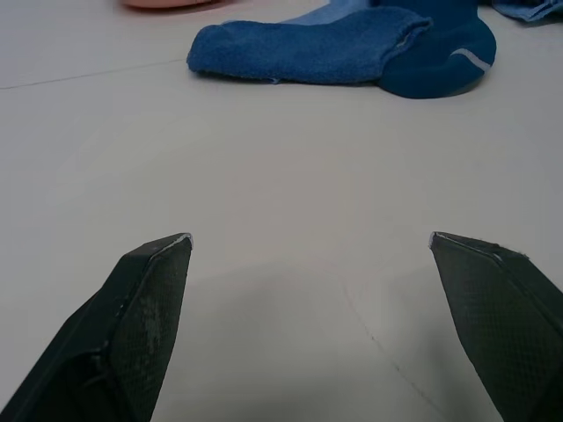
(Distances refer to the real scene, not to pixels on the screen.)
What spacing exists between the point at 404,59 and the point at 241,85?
0.107 meters

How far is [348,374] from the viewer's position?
102 mm

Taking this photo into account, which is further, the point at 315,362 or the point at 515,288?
the point at 315,362

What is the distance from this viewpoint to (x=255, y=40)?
25.6cm

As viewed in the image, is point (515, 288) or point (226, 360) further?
point (226, 360)

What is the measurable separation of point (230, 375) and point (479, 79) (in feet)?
0.728

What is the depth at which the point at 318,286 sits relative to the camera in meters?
0.123

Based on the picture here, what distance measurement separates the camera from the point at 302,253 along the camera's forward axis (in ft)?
0.435

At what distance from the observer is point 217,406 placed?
0.295 feet

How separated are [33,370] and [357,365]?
8.1 cm

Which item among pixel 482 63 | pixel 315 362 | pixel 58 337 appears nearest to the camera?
pixel 58 337

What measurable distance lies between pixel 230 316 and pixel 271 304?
0.57 inches

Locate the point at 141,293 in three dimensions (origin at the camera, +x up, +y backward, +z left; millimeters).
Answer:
(-16, -66, 26)

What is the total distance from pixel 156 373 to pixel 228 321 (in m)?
0.039

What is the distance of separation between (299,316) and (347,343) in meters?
0.018

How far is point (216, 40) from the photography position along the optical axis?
247 millimetres

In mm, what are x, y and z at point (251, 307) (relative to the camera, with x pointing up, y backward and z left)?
(-33, -115, 10)

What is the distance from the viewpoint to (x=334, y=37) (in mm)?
254

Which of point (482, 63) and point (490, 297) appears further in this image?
point (482, 63)

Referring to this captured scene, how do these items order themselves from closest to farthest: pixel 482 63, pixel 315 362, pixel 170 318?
1. pixel 170 318
2. pixel 315 362
3. pixel 482 63

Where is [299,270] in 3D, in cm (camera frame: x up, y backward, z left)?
(-2.2, -12.7, -0.7)

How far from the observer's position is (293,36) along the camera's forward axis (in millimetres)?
261

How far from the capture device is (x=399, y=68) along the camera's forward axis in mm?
217
